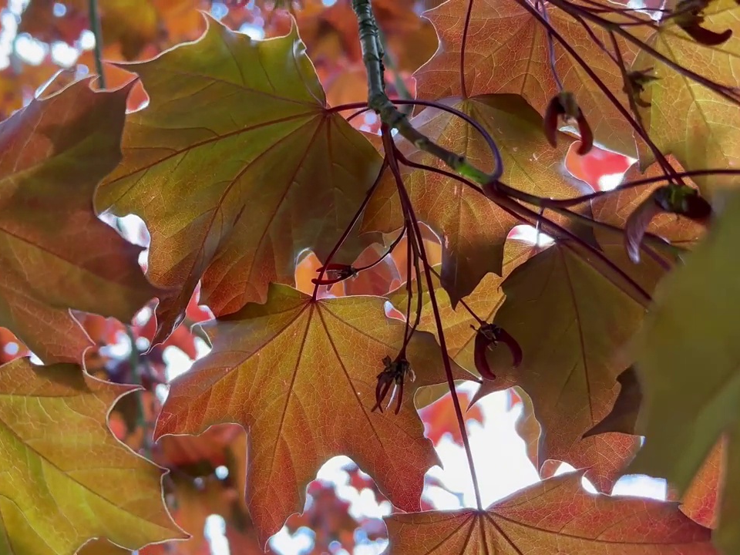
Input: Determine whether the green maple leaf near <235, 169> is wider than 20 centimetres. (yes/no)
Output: no
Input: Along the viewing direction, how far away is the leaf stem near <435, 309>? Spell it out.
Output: thirty-one centimetres
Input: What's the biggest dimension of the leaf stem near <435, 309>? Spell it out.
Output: thirteen centimetres
